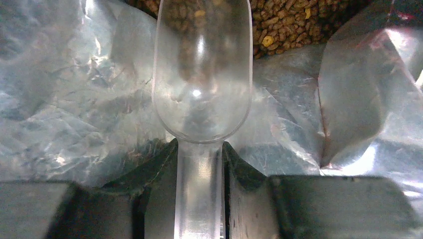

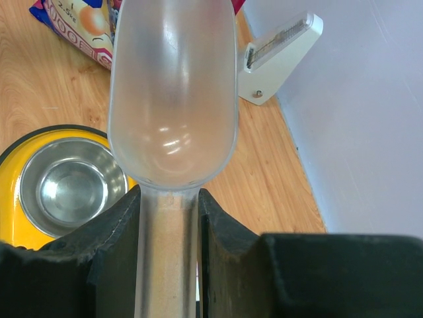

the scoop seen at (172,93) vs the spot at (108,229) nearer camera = the spot at (108,229)
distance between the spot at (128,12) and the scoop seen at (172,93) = 4.4 centimeters
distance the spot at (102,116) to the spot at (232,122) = 37.4 centimeters
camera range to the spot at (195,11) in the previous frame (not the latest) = 13.1 centimeters
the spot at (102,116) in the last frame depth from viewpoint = 45.5 centimeters
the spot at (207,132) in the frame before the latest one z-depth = 13.3 centimeters
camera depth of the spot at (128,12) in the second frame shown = 12.9 centimeters
